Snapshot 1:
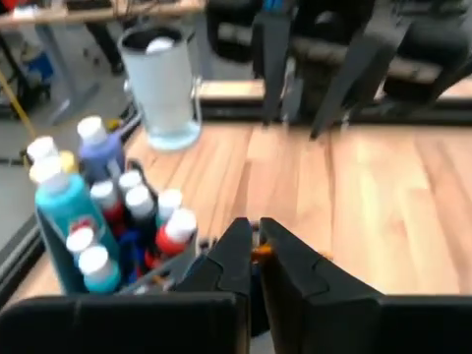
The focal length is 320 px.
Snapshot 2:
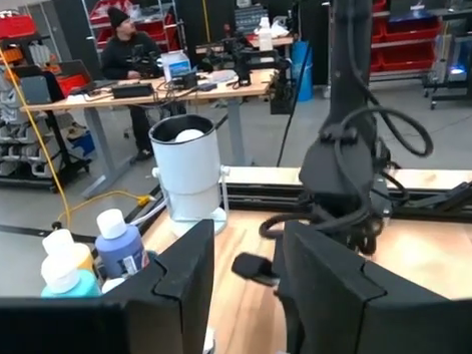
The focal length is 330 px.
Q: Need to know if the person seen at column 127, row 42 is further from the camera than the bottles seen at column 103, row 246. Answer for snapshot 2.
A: Yes.
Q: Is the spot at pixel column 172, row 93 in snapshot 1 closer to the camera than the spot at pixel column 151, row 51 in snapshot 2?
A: Yes.
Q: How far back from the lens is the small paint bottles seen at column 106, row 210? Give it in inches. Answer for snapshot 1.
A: 14.8
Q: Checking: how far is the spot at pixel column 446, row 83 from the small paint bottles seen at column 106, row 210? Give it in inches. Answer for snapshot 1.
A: 14.0
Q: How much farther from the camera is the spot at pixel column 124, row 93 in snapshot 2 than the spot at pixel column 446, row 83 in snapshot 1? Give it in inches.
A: 73.5
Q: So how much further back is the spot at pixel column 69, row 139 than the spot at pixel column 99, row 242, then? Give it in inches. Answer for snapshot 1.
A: 77.4
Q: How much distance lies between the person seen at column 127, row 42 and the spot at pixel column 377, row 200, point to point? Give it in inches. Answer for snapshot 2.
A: 97.0
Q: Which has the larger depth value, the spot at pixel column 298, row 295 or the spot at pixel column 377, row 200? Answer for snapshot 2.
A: spot at pixel column 377, row 200
